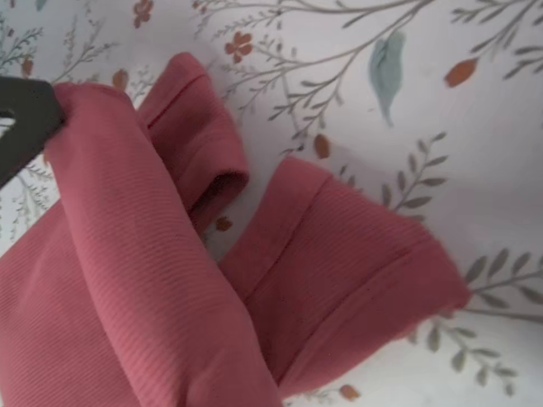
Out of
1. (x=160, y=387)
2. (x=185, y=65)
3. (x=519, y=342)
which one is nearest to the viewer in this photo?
(x=160, y=387)

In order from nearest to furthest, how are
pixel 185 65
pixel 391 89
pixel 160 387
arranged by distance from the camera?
1. pixel 160 387
2. pixel 391 89
3. pixel 185 65

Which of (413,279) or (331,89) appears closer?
(413,279)

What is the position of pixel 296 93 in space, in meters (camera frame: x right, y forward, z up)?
(0.009, 0.170, 0.044)

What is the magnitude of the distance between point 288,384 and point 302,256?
0.150 feet

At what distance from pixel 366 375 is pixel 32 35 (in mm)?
302

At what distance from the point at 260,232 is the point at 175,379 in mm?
77

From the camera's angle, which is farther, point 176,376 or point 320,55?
point 320,55

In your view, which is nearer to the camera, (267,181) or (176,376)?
(176,376)

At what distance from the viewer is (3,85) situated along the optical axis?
0.113 m

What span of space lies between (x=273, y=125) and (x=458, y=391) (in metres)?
0.116

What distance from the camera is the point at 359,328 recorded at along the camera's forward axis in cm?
13.8

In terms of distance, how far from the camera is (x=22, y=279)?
152 millimetres

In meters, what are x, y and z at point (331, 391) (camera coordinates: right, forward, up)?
(0.022, 0.149, -0.069)

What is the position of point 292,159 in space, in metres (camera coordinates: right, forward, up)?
(0.007, 0.161, 0.017)

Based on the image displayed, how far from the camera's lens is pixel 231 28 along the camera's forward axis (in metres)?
0.188

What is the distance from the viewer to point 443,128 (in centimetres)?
14.7

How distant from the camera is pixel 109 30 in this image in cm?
22.6

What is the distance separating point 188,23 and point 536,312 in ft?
0.614

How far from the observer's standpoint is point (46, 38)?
25.4 centimetres

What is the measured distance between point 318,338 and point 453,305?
45 mm

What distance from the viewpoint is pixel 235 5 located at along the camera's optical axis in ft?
0.619

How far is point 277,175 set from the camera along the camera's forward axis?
161 mm
